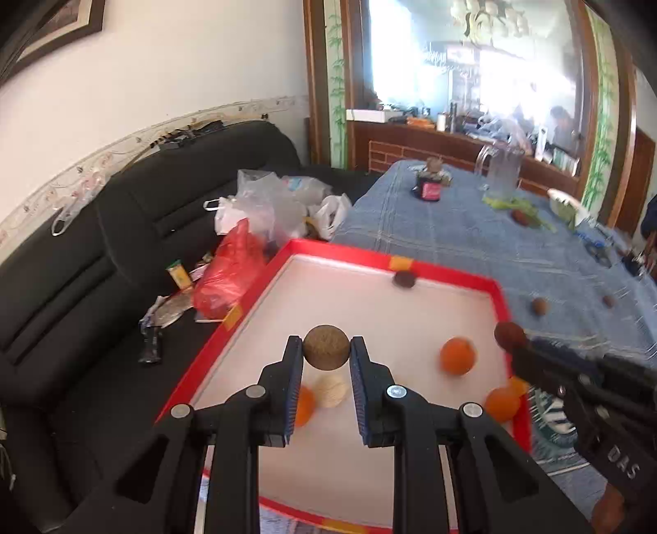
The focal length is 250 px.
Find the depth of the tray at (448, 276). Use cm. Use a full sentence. Relative to the camera, the tray at (448, 276) sits at a depth of 27.3 cm.
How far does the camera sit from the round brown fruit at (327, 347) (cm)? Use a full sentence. The round brown fruit at (327, 347) lies at roughly 11.3 cm from the camera.
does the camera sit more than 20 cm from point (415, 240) yes
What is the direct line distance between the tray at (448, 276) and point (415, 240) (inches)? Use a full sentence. The straight-line distance between the tray at (448, 276) and point (415, 240) is 4.3 in.
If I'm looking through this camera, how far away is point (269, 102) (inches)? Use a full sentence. Point (269, 102) appears at a camera distance of 48.4 in.
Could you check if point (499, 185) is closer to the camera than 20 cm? no
